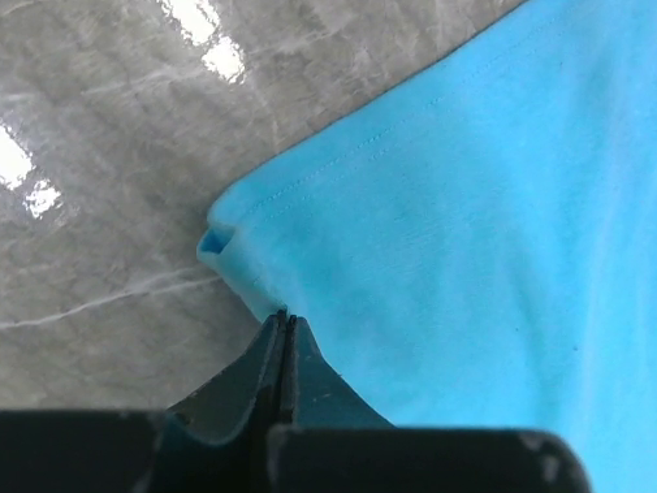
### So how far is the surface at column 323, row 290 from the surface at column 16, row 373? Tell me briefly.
Looks like 4.4 inches.

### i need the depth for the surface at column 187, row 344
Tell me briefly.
Maybe 7.2 inches.

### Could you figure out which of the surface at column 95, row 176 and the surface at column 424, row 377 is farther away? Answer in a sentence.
That's the surface at column 424, row 377.

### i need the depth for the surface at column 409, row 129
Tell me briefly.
About 7.4 inches.

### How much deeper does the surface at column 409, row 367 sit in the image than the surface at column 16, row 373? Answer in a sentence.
Depth difference is 2.0 inches.

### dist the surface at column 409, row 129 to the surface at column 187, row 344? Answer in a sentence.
It's about 4.4 inches.

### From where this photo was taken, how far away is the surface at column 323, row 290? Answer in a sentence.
I'd say 7.6 inches.

